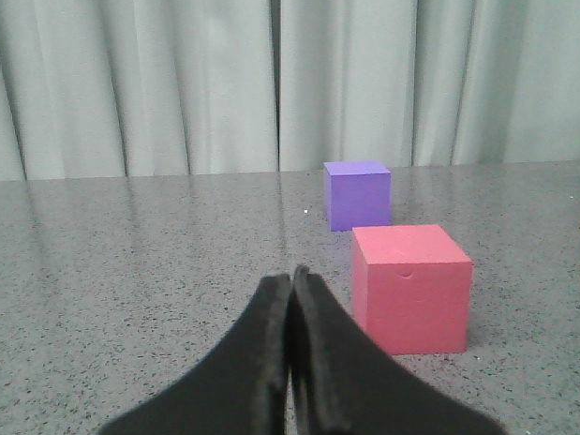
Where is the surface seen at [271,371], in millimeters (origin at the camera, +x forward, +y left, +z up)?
(76, 3, -25)

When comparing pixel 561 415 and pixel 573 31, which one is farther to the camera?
pixel 573 31

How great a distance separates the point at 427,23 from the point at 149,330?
0.593 m

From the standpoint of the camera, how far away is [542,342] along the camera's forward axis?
28.7 centimetres

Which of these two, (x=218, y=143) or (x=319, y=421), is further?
(x=218, y=143)

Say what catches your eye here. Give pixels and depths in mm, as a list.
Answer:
- pink cube [411,288]: 265 mm
- purple cube [357,193]: 462 mm

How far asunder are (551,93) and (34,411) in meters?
0.767

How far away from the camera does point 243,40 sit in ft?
2.153

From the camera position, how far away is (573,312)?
1.039 ft

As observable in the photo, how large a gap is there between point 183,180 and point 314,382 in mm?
650

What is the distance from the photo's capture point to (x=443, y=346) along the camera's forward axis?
0.278 metres

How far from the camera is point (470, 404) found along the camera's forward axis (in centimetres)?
24.1

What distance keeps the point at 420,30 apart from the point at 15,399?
662 millimetres

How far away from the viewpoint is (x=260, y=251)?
1.412 ft

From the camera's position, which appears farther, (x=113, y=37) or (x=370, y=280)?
(x=113, y=37)

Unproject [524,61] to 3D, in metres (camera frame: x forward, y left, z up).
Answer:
(0.692, -0.355, 0.236)

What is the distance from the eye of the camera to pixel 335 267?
1.297 feet

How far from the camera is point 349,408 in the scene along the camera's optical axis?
2.51 inches
